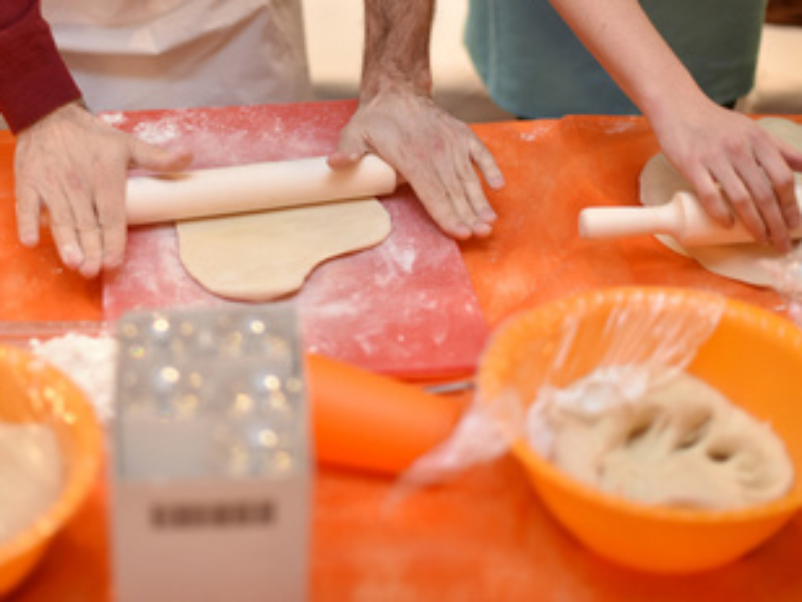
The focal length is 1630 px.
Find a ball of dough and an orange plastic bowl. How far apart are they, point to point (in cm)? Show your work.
Ball of dough: at (670, 446), depth: about 103.2 cm
Orange plastic bowl: at (735, 371), depth: about 108.2 cm
Gap in the image plane: about 6.9 cm
Depth gap = 108.2 - 103.2 = 5.0 cm
Distance = sqrt(gap in the image plane^2 + depth gap^2) = sqrt(6.9^2 + 5.0^2) = 8.5 cm
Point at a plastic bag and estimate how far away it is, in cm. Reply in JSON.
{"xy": [581, 360], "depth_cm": 107.9}
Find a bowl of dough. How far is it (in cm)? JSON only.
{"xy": [670, 423], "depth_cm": 104.6}
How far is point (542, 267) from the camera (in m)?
1.301
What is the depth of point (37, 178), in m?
1.320
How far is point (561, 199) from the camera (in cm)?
139.0
